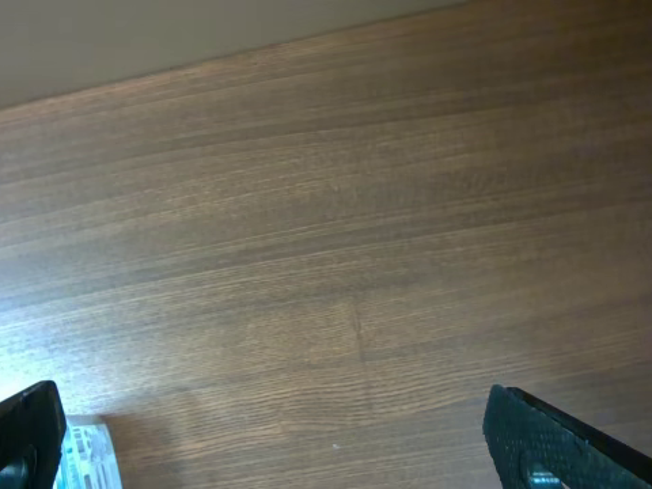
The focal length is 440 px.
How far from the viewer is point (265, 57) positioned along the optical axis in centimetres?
46.9

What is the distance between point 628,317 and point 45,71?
1.900 ft

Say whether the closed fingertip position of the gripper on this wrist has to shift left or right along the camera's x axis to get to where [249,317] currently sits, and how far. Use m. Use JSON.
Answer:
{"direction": "left", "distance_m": 0.058}

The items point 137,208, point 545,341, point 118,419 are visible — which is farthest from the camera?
point 137,208

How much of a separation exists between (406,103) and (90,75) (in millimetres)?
328

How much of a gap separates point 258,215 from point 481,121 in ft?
0.776

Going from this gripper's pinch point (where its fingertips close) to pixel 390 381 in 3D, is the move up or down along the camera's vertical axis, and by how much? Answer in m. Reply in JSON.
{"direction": "down", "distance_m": 0.076}

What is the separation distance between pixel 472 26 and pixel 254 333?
0.394 meters

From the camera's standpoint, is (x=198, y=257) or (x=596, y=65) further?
(x=596, y=65)

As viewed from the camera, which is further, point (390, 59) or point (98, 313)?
point (390, 59)

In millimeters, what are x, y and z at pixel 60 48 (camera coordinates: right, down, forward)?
(-253, -188, 396)

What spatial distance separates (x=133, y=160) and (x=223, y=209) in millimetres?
110

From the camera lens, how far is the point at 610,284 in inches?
15.44

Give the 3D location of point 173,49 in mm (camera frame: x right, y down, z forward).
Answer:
(-156, -199, 436)

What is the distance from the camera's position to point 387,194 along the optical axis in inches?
16.45

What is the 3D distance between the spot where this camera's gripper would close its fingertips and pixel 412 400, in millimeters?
289

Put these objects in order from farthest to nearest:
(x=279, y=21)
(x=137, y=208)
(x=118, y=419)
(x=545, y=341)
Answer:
(x=279, y=21) → (x=137, y=208) → (x=545, y=341) → (x=118, y=419)

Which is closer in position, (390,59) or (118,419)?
(118,419)

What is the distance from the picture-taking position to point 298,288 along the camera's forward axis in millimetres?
387

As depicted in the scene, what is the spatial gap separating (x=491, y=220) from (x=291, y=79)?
0.244 metres

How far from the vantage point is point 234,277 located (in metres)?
0.389

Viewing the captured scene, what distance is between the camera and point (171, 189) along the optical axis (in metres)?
0.417

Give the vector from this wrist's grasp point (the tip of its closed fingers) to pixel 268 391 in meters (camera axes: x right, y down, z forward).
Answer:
(-0.039, 0.086, 0.263)

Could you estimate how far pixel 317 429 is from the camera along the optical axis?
1.145ft

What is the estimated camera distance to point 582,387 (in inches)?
14.33

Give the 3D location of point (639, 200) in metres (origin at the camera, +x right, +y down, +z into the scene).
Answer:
(0.279, -0.040, 0.419)

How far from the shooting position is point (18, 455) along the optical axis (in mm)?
73
